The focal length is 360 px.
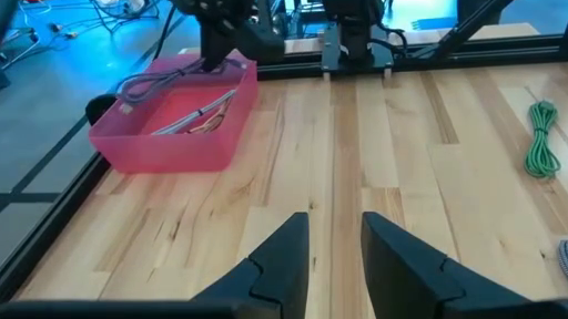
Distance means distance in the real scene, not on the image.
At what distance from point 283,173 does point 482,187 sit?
239 millimetres

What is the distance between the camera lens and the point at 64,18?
14.275ft

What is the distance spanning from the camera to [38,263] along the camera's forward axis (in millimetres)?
415

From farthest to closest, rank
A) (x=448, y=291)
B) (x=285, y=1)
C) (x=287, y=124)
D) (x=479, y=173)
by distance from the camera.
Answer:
(x=285, y=1), (x=287, y=124), (x=479, y=173), (x=448, y=291)

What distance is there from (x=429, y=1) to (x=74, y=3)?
4.263 metres

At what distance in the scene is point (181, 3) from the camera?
0.420 metres

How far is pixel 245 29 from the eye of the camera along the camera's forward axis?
435 millimetres

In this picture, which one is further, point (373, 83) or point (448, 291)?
point (373, 83)

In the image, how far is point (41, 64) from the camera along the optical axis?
3477 mm

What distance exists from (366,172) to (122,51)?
3594mm

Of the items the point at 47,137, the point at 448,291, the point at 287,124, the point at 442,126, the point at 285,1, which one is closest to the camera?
the point at 448,291

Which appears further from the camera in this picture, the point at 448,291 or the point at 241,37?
the point at 241,37

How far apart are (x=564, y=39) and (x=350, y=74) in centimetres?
35.7

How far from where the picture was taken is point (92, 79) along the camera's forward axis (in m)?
3.080

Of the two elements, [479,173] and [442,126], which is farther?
[442,126]

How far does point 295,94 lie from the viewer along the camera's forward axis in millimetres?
626

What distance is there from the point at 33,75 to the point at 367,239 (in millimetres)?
3954

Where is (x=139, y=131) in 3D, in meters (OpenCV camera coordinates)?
(-0.232, -0.045, 0.593)

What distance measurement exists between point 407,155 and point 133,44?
368.3 centimetres

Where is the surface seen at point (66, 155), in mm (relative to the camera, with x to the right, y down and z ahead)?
(-1278, -21, 2176)

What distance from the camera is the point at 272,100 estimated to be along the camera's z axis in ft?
2.049

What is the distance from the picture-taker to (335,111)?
566 mm

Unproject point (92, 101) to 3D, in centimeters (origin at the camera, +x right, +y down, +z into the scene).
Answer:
(-31.4, -9.5, 61.0)
